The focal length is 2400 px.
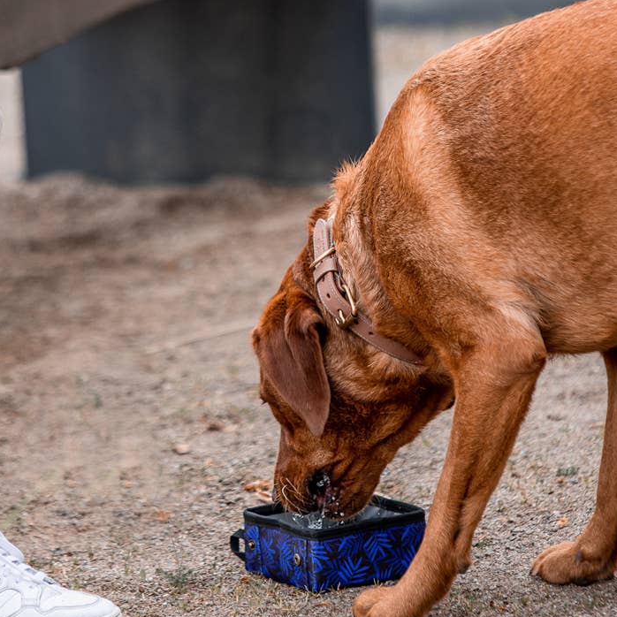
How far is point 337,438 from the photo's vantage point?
563cm

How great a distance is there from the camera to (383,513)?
19.9 feet

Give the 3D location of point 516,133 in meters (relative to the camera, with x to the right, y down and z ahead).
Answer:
(0.42, -0.35, 4.80)

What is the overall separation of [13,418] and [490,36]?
3.96 meters

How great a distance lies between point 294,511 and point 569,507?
102 cm

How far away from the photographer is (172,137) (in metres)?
15.9

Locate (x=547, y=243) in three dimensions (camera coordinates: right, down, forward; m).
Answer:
(0.48, -0.13, 4.78)

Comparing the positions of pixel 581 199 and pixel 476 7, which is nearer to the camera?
pixel 581 199

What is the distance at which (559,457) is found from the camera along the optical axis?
280 inches

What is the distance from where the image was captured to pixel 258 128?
15.5 m

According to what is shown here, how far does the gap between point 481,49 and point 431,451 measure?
2.55 meters

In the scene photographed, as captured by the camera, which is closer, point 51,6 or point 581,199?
point 581,199

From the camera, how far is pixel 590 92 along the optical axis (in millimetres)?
4645

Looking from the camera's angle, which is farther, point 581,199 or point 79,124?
point 79,124

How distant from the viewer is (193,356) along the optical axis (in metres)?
9.83

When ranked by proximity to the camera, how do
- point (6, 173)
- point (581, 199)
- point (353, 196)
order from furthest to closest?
point (6, 173), point (353, 196), point (581, 199)

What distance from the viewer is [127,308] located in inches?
452

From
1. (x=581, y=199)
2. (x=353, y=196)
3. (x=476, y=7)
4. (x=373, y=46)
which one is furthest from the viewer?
(x=476, y=7)

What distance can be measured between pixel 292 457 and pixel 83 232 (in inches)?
350

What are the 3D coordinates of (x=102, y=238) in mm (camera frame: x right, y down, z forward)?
(-1219, -415, 14150)

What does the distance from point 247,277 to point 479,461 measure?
700 centimetres

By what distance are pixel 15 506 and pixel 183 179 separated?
9068mm

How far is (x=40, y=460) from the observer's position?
26.0 ft
